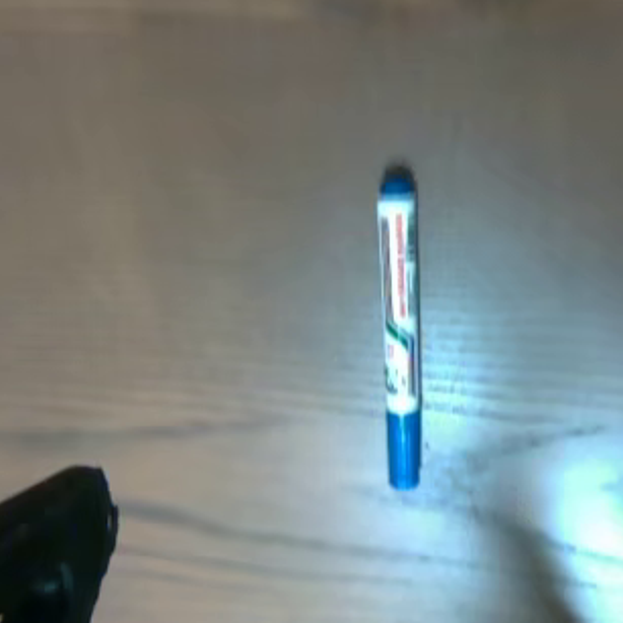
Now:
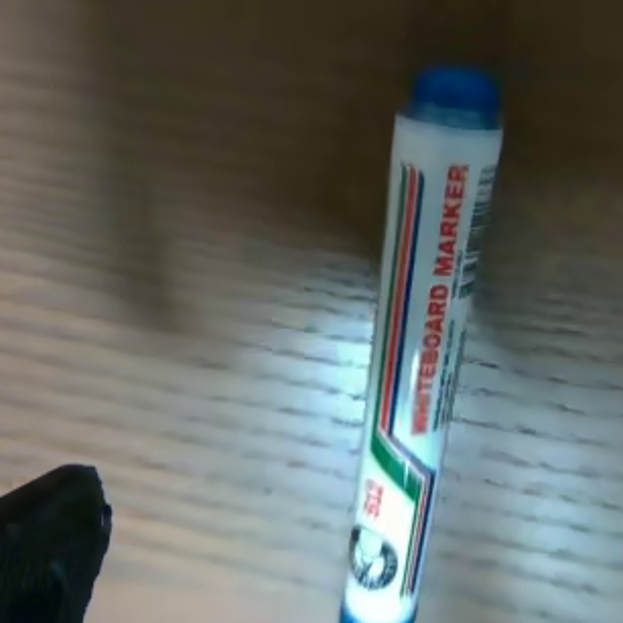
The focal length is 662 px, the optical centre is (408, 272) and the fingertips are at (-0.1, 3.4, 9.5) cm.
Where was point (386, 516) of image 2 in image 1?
[396, 357]
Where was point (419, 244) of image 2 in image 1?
[390, 244]
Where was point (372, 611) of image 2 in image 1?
[398, 405]
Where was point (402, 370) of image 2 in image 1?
[392, 293]
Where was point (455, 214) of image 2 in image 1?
[401, 231]
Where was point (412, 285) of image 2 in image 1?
[390, 260]
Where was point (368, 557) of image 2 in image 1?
[392, 379]
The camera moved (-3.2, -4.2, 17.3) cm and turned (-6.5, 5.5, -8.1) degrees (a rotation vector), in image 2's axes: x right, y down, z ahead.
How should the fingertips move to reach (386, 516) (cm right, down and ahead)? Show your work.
Same point in image 1: (396, 357)
Lens distortion: small
With the camera's turn undone = (396, 357) rotated by (6.5, -5.5, 8.1) degrees = (326, 275)
Disparity in y = 275 - 516 = -241 px
Pixels from centre = 275 - 272 = 3 px
Depth = (focal length * move down - pixels from centre * move ahead) / disparity = (662 * (-4.2) - 3 * 17.3) / (-241) = (-2780.4 - 51.9) / (-241) = -2832.3 / (-241) = 11.8 cm
Right of the camera = (x - centre x) * depth / focal length = (386 - 408) * 11.8 / 662 = -0.4 cm
Down from the camera = (y - centre y) * depth / focal length = (516 - 272) * 11.8 / 662 = 4.3 cm
Offset = (right, down, depth) - fingertips = (-0.4, 4.3, 11.8) - (-0.1, 3.4, 9.5) = (-0.3, 0.9, 2.3) cm
Is that point where the fingertips would close? no
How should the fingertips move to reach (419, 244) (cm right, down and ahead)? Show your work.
Same point in image 1: (390, 244)
Lens distortion: small
With the camera's turn undone = (390, 244) rotated by (6.5, -5.5, 8.1) degrees = (335, 161)
Disparity in x = 335 - 419 = -84 px
Pixels from centre = 335 - 408 = -73 px
Depth = (focal length * move right - pixels from centre * move ahead) / disparity = (662 * (-3.2) - (-73) * 17.3) / (-84) = (-2118.4 - (-1262.9)) / (-84) = -855.5 / (-84) = 10.2 cm
Right of the camera = (x - centre x) * depth / focal length = (419 - 408) * 10.2 / 662 = 0.2 cm
Down from the camera = (y - centre y) * depth / focal length = (244 - 272) * 10.2 / 662 = -0.4 cm
Offset = (right, down, depth) - fingertips = (0.2, -0.4, 10.2) - (-0.1, 3.4, 9.5) = (0.3, -3.8, 0.7) cm
Is that point where the fingertips would close? no
